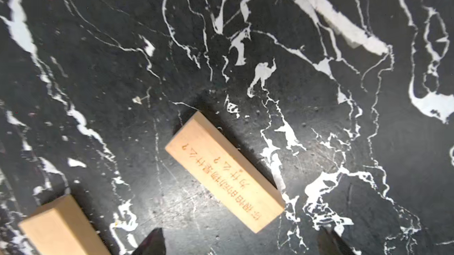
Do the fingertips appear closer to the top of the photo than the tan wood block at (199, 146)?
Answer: No.
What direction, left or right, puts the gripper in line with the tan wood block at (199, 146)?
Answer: Left.
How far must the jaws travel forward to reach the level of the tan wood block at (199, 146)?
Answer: 4.5 cm.
